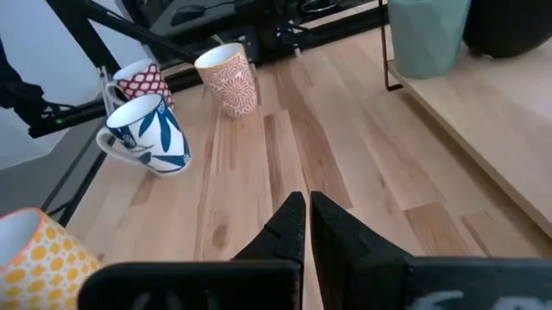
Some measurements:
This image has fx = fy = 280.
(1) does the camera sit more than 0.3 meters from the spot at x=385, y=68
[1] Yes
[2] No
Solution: [1] Yes
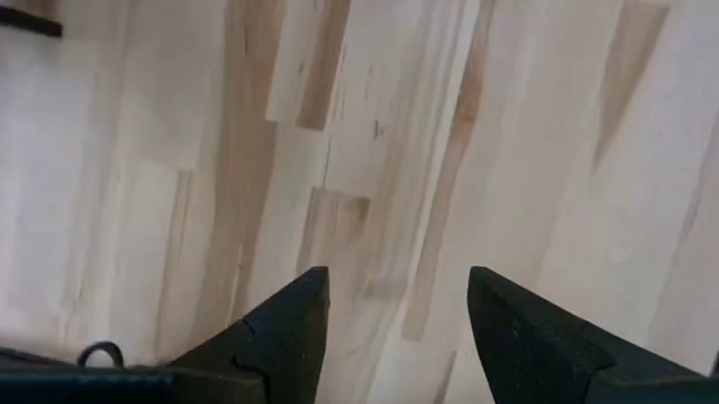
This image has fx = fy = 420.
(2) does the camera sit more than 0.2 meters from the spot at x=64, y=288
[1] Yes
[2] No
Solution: [1] Yes
